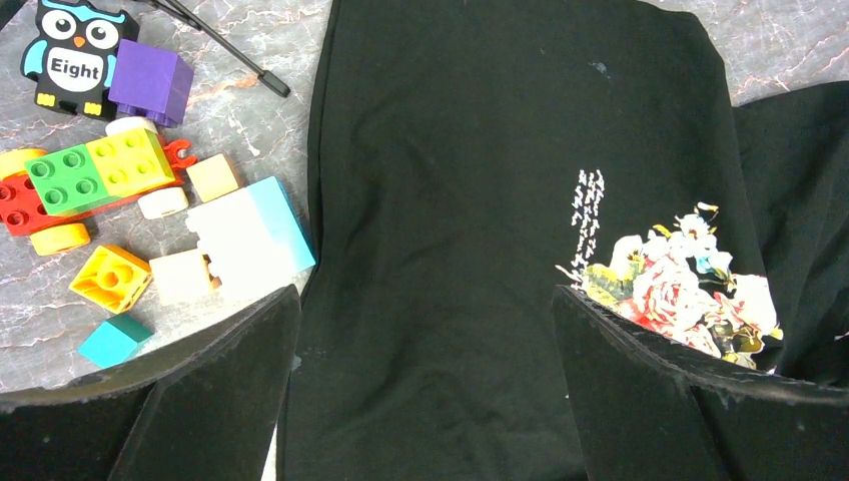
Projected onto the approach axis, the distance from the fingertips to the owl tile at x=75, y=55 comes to 0.18 m.
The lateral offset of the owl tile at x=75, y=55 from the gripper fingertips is 0.21 m left.
